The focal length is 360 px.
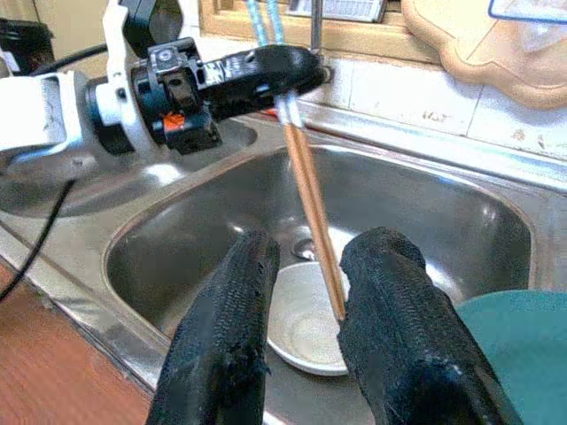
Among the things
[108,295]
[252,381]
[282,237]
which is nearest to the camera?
[252,381]

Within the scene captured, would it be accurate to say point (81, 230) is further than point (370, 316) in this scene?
Yes

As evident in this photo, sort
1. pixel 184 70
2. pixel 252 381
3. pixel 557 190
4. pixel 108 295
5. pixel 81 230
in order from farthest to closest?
pixel 557 190
pixel 81 230
pixel 108 295
pixel 184 70
pixel 252 381

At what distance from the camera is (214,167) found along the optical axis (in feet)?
1.52

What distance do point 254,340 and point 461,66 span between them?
19.28 inches

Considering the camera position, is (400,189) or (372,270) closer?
(372,270)

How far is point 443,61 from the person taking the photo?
46.0 cm

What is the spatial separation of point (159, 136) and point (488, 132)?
1.445 ft

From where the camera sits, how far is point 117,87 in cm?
19.2

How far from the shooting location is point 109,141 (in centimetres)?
20.4

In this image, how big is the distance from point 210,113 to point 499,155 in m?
0.41

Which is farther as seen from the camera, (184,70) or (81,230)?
(81,230)

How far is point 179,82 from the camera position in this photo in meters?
0.19

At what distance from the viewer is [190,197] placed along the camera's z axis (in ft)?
1.37

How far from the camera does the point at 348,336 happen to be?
8.8 cm

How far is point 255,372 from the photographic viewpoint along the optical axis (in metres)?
0.06

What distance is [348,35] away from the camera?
0.55m

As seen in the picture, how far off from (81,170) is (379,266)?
190 millimetres

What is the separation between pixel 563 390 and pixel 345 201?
0.36 m

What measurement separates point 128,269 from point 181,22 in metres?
0.22

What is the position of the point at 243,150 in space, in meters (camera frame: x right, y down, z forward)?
(-0.055, -0.084, 0.509)

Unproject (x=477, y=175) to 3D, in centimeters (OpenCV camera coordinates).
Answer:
(24.1, -4.2, 43.8)

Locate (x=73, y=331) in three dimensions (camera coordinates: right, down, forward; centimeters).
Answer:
(-14.0, 8.1, 23.8)
